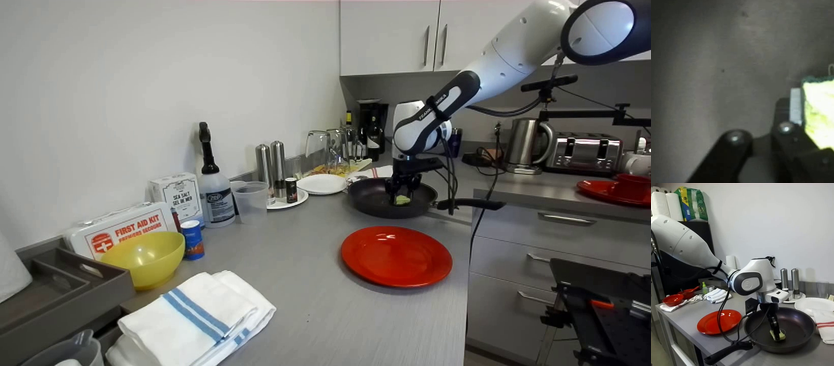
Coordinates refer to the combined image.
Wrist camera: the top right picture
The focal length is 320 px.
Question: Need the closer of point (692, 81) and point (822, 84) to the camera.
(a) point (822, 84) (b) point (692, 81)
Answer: a

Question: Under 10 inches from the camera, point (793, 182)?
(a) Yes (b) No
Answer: a

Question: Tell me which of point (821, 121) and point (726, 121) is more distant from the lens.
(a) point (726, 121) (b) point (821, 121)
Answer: a

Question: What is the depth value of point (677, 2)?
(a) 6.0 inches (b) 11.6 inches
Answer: a

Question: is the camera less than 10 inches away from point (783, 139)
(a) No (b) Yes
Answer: b

